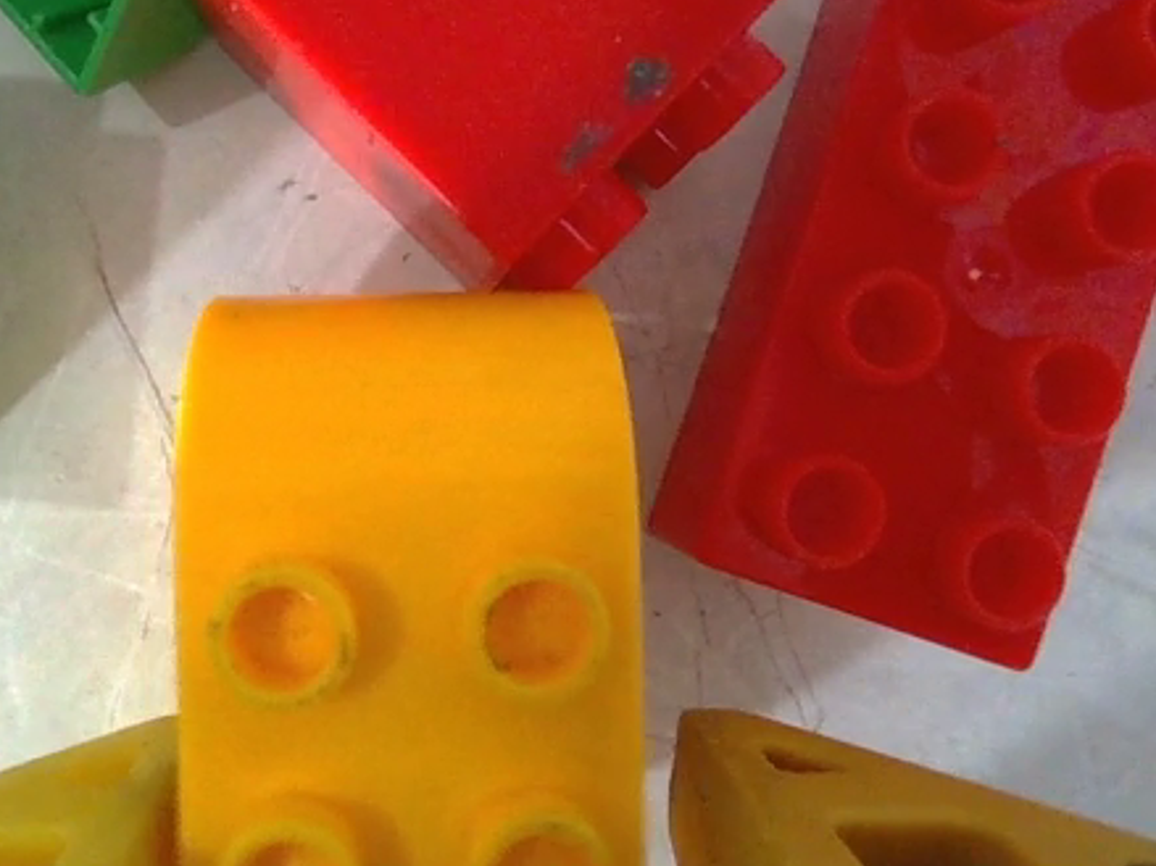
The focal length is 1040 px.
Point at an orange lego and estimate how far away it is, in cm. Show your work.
Position in the image: (412, 654)
Edge pixels: (180, 652), (641, 652)
Span in the image = 641 - 180 = 461 px
True span ≈ 3.0 cm
Distance = focal length · true span / span in the image = 1040 · 3.0 / 461 = 6.8 cm
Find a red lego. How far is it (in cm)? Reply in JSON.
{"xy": [909, 393], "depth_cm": 8.7}
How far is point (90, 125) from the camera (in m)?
0.11
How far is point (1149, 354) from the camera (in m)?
0.11
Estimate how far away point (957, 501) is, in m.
0.09
